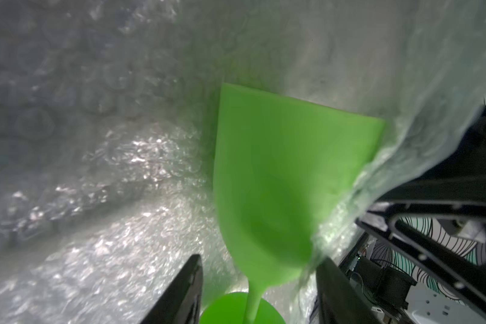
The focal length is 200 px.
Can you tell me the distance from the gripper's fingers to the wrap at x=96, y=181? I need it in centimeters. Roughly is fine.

8 cm.

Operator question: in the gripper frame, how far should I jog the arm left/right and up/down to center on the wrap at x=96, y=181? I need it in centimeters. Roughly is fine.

7 cm to the left and 4 cm up.

